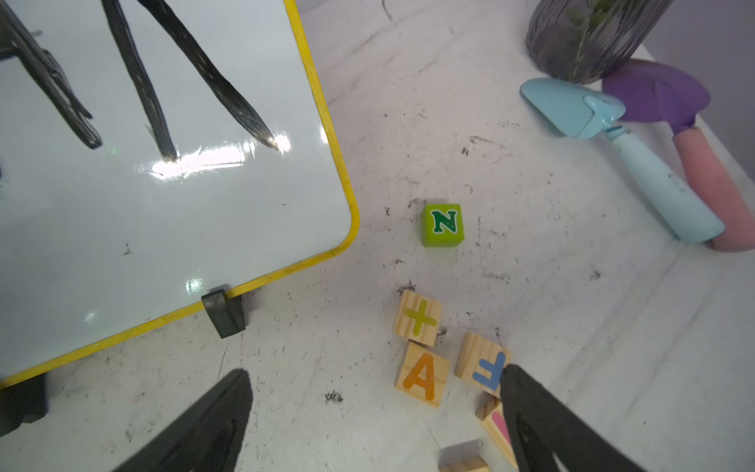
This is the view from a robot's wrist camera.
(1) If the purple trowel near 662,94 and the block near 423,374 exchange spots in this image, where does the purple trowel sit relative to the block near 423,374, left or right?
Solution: Left
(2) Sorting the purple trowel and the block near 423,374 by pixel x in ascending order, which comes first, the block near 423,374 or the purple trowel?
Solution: The block
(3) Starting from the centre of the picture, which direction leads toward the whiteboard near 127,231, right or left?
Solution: Left
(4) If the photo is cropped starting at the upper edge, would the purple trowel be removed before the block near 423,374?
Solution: Yes
